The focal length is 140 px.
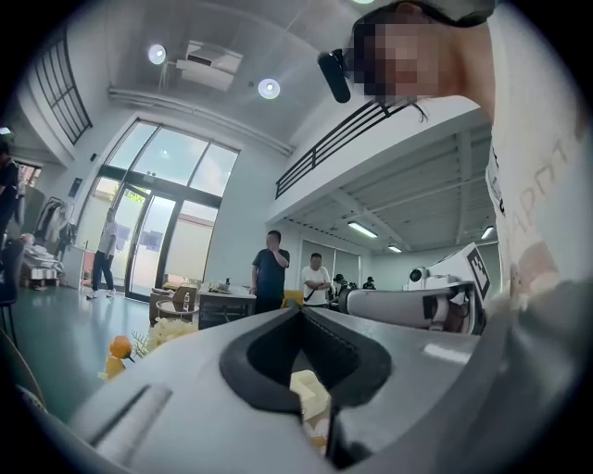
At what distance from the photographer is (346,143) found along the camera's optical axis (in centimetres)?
167.5

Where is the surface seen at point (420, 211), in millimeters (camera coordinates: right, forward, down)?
(2565, 2342, -537)

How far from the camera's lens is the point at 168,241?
232.0 cm

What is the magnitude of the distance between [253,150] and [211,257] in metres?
3.048

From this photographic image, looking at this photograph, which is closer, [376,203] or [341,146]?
[341,146]

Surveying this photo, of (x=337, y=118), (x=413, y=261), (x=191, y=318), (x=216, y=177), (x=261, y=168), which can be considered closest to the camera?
(x=191, y=318)

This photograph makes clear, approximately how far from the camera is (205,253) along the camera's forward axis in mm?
2721

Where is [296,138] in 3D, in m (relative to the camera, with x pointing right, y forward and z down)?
(-0.015, 3.496, -2.826)

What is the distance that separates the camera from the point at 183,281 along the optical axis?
2372 mm

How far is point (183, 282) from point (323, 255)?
387.7cm

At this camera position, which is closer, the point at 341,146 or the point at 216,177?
the point at 341,146

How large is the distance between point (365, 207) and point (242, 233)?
2.708m

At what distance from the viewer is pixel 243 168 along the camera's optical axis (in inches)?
128.85

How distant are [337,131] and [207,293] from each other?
320.2 cm

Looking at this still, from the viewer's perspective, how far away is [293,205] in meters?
2.500

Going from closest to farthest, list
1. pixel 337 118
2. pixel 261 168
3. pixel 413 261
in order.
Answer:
pixel 337 118
pixel 261 168
pixel 413 261

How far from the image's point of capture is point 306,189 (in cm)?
221.7

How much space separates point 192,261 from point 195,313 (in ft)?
5.010

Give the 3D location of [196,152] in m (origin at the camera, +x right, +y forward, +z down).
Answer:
(-2.633, 2.851, -2.229)

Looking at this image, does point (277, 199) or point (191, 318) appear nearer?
point (191, 318)

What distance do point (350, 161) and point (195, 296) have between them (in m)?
2.955

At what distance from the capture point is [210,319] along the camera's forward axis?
1.453m

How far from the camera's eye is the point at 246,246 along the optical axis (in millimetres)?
3084
